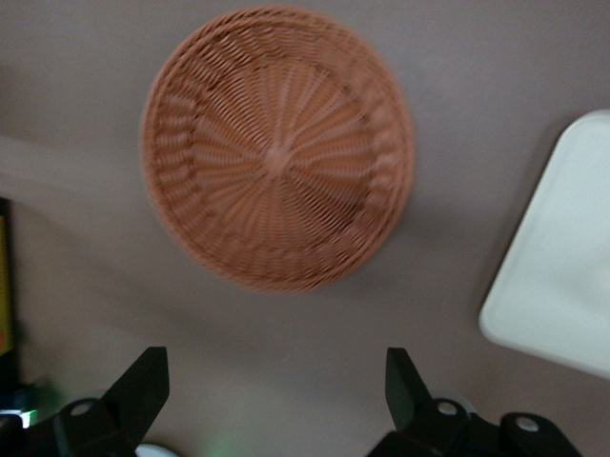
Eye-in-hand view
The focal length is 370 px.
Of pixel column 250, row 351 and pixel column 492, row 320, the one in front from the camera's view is pixel column 492, row 320.
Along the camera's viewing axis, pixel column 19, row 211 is 53 cm out.
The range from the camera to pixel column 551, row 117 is 37 cm.
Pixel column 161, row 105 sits 39 cm from the camera.
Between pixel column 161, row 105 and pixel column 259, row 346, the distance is 33 cm.
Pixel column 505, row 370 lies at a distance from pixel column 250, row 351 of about 33 cm.
